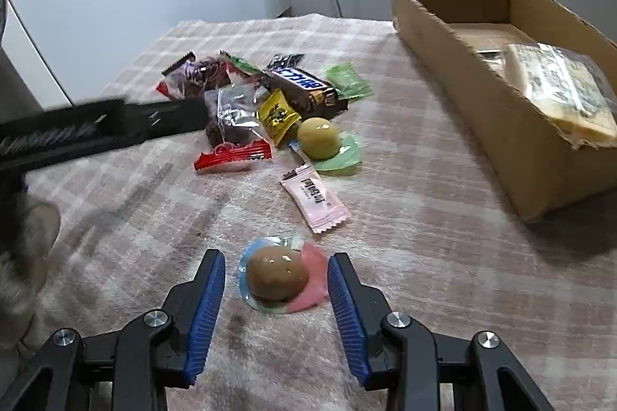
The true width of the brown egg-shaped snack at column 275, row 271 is 2.9 centimetres.
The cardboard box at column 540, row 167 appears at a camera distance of 10.4 centimetres.
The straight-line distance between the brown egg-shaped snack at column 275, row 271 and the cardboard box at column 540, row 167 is 13.3 centimetres.
